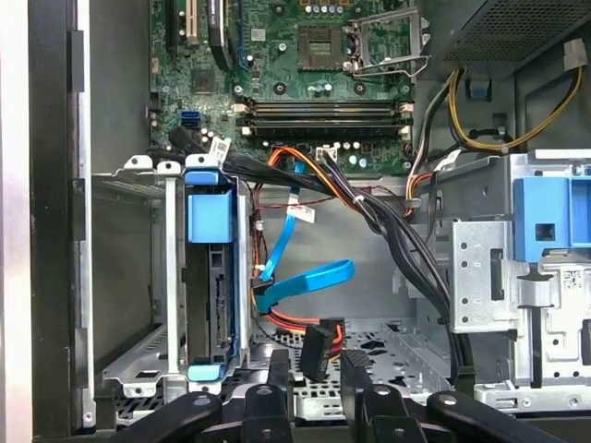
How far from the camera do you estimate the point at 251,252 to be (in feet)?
0.857

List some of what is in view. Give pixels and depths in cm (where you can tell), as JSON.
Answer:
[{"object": "loose black power plug", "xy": [314, 342], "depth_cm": 17.9}, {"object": "blue data cable", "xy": [309, 277]}, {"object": "motherboard", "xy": [304, 65], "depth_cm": 34.1}, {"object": "drive cage", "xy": [138, 360], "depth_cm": 22.7}, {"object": "blue caddy bracket", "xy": [205, 216], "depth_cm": 19.8}, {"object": "blue latch", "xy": [545, 216], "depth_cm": 19.1}]

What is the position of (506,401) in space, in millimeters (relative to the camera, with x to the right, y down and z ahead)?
(114, 94, 193)

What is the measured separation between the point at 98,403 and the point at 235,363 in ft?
0.236

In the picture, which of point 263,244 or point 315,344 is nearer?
point 315,344

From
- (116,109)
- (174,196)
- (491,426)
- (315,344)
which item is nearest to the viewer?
(491,426)

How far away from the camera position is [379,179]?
0.354 m

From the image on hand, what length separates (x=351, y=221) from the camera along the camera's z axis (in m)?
0.362

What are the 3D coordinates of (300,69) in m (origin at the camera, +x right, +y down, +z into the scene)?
(0.007, -0.146, 0.341)

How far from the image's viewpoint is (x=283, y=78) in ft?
1.124

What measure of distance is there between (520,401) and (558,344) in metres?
0.039

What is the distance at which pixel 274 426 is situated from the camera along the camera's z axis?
0.091 metres

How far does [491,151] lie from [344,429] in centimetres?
24.8

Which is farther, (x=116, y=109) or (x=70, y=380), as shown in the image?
(x=116, y=109)

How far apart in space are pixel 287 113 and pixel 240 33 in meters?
0.082

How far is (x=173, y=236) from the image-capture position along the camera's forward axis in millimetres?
201

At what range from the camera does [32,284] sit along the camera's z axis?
179 millimetres

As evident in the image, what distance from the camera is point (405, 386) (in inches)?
8.93
